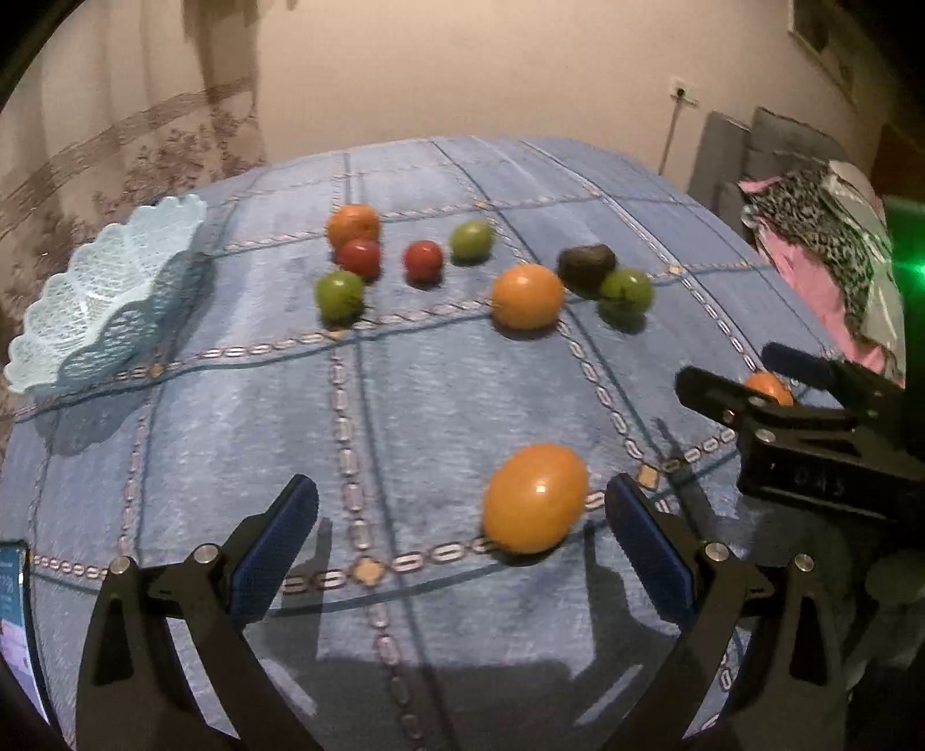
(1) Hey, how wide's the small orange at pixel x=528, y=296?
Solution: About 4.0 cm.
